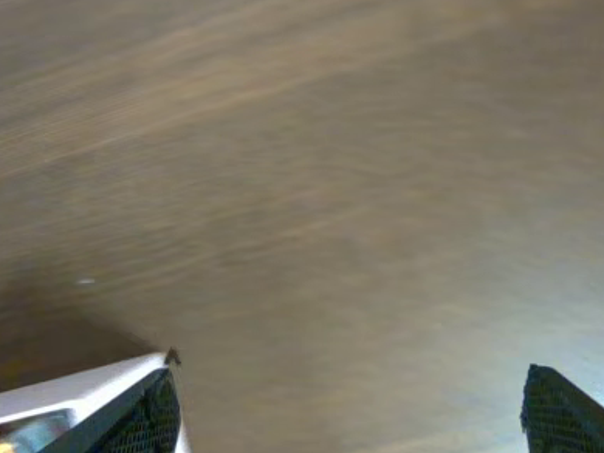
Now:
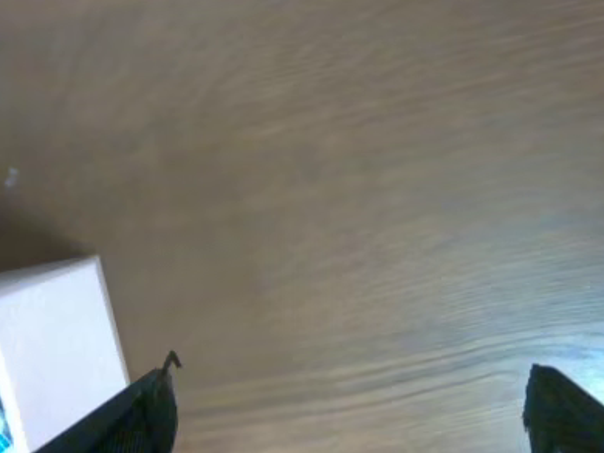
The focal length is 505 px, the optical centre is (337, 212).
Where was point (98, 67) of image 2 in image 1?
[162, 180]
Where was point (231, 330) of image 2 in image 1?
[287, 413]
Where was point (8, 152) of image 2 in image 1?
[85, 258]
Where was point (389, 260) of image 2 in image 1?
[431, 339]
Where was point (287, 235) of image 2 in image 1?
[335, 321]
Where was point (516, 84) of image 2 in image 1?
[535, 170]
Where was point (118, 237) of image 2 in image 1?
[182, 330]
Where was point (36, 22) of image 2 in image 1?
[109, 146]
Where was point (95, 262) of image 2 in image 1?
[161, 354]
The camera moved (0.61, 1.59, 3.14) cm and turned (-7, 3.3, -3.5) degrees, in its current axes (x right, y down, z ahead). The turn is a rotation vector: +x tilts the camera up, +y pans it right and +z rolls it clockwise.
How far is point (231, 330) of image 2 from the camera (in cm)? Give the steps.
Match in image 1: (287, 413)
Lens distortion: small
With the camera's turn undone = (287, 413) rotated by (7, -3.3, 3.5) degrees = (250, 342)
Disparity in x = 250 − 231 = 19 px
Pixels from centre = 250 − 337 = -87 px
Depth = (focal length × move right − pixels from centre × move ahead) / disparity = (505 × 0.61 − (-87) × 3.14) / 19 = (308.05 − (-273.18)) / 19 = 581.23 / 19 = 30.6 cm
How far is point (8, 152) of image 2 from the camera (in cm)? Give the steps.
Match in image 1: (85, 258)
Lens distortion: small
With the camera's turn undone = (85, 258) rotated by (7, -3.3, 3.5) degrees = (48, 180)
Disparity in x = 48 − 8 = 40 px
Pixels from centre = 48 − 337 = -289 px
Depth = (focal length × move right − pixels from centre × move ahead) / disparity = (505 × 0.61 − (-289) × 3.14) / 40 = (308.05 − (-907.46)) / 40 = 1215.51 / 40 = 30.4 cm
